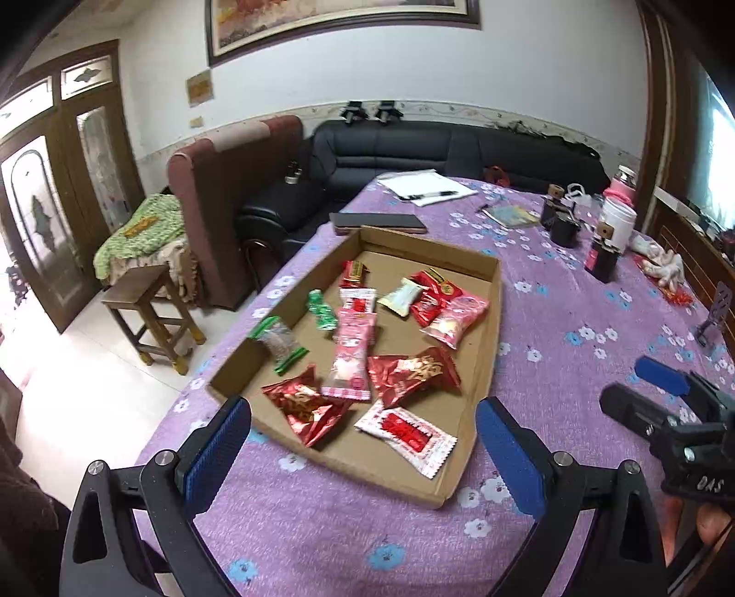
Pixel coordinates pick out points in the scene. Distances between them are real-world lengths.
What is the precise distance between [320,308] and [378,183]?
48.2 cm

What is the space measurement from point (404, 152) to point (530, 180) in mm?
708

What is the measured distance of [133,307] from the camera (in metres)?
0.873

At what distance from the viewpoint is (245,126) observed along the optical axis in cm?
113.8

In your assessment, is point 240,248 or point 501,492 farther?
point 240,248

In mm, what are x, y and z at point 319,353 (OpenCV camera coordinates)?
(-43, 36, 273)

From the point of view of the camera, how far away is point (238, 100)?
4.889ft

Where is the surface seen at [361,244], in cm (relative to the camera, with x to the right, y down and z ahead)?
(-0.2, -10.6, 40.6)

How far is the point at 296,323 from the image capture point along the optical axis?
0.305 m

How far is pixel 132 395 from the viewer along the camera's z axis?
108.0 cm

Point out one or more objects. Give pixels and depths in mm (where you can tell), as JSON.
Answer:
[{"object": "dark phone", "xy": [377, 223]}, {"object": "white-and-red pack", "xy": [407, 434], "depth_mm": 198}, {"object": "shallow cardboard tray", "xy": [486, 348]}, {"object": "pen", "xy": [448, 194], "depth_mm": 586}, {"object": "booklet", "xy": [510, 214], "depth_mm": 508}, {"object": "pink pack", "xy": [351, 353], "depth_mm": 245}]

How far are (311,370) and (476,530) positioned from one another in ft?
0.614

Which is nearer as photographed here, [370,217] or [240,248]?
[370,217]

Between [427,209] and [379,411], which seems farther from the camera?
[427,209]

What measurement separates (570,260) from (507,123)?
142.1 cm

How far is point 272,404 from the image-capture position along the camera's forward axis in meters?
0.232

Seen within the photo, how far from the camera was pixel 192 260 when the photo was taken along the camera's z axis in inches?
49.09

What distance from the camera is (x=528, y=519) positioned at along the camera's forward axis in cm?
14.4
